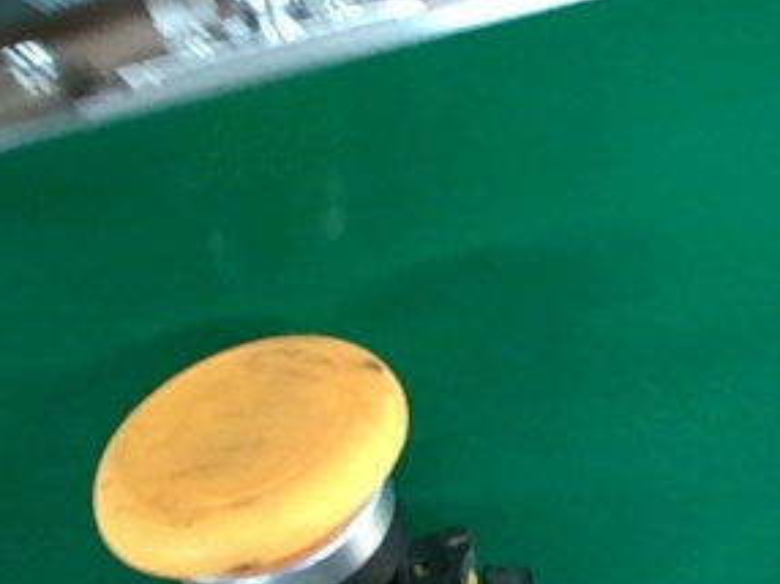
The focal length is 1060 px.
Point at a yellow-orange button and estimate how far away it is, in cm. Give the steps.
Position in the image: (257, 462)
Opposite edges: (95, 522), (404, 398)
Size in pixels = √((404 - 95)² + (522 - 398)²) = 333 px
Actual size ≈ 3.8 cm
Depth = focal length · actual size / size in pixels = 1060 · 3.8 / 333 = 12.1 cm
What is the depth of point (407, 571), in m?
0.136
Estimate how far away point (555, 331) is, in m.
0.179
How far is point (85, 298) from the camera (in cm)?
17.1
